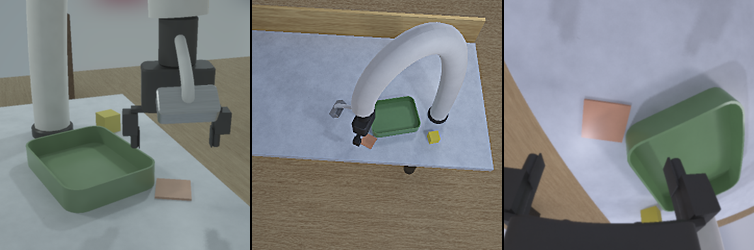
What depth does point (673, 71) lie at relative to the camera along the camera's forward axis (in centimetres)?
17.7

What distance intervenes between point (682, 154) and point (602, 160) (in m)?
0.128

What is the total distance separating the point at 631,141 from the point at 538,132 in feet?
4.547

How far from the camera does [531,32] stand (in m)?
0.133

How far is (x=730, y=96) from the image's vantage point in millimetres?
167

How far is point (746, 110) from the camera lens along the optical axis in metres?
0.213

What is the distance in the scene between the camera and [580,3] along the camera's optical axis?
0.126m

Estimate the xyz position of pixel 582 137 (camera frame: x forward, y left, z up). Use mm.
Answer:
(213, 63, -16)

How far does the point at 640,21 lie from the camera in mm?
143

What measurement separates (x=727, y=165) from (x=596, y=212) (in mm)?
2414

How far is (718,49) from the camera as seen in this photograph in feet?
0.532

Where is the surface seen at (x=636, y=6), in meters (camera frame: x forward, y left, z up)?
(0.134, -0.012, 0.119)

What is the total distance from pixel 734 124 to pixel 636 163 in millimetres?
157

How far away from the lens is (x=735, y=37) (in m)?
0.153

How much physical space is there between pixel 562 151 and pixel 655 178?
0.542ft

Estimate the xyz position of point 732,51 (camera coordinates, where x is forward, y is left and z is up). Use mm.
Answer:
(163, -134, 93)

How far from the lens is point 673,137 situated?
22.7cm
